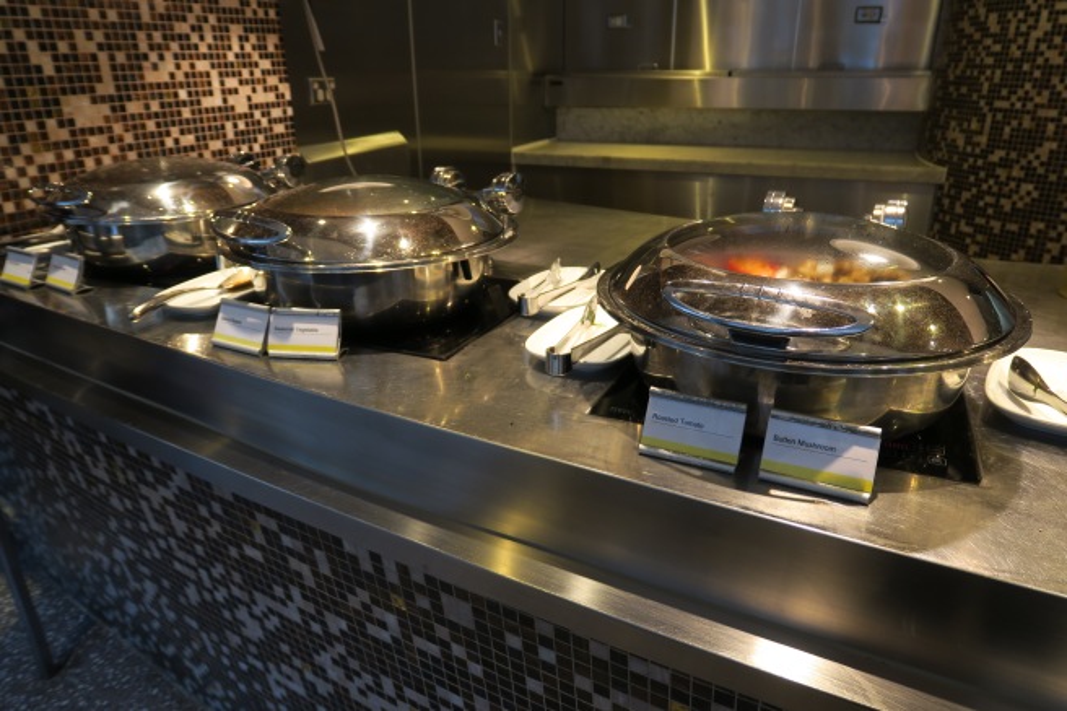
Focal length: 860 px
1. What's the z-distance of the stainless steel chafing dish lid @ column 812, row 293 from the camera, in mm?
731 mm
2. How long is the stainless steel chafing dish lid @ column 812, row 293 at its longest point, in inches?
14.7 in
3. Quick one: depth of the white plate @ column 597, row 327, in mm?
1019 mm
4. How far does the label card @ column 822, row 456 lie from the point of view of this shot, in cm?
73.7 cm
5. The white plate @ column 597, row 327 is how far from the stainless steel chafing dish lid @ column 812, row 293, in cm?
33.0 cm
